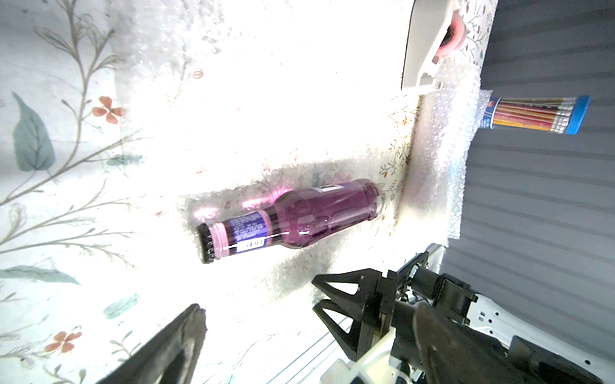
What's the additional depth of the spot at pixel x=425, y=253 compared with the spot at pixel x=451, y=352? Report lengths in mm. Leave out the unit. 545
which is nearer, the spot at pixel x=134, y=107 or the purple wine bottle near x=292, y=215 spot at pixel x=134, y=107
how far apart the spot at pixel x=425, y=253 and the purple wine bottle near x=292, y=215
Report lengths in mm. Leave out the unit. 571
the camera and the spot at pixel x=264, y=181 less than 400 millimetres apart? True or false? true
